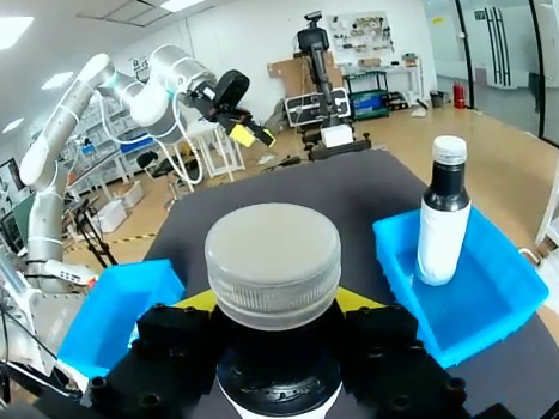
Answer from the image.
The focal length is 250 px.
Compare the depth of pixel column 364, row 293 and the grey cap seen at column 274, row 265; which is closer to the camera?
=> the grey cap seen at column 274, row 265
Depth to pixel column 114, row 180, please. Roughly is fine. Write numbers in words.
=> four hundred nine centimetres
Camera distance of pixel column 163, row 214? Roughly is fine. Write numbers in words.
=> two hundred forty-eight centimetres
I need the actual distance from the grey cap seen at column 274, row 265 to pixel column 371, row 59, not the on-screen one. Roughly is fine. Write numbers in words.
=> four hundred seventy-four centimetres
Give the depth of pixel column 301, row 56 relative to the camera. Roughly is fine. Write numbers in words.
=> three hundred fifty-eight centimetres
How far is pixel column 335, row 145 from me, looking through this camera? Roughly is fine. Write numbers in words.
=> two hundred forty-nine centimetres
